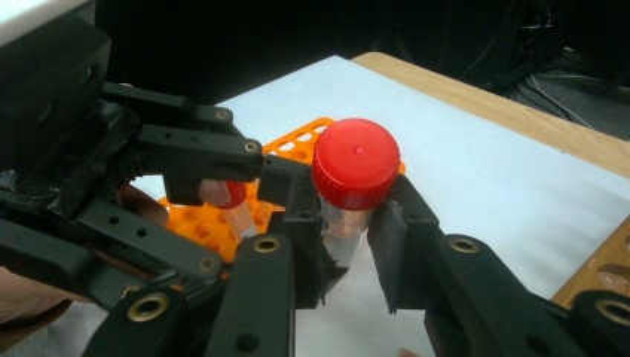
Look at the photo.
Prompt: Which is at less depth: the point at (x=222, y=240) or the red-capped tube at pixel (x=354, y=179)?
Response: The red-capped tube at pixel (x=354, y=179).

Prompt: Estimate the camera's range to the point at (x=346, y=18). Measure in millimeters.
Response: 1455 millimeters.

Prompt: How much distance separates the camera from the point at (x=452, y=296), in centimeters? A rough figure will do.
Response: 6 centimeters.

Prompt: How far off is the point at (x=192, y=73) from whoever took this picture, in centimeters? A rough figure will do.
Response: 100 centimeters.

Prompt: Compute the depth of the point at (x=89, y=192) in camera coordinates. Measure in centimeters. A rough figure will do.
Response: 11 centimeters.

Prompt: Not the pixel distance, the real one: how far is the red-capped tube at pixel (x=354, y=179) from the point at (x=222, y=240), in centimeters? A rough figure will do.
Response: 20 centimeters.

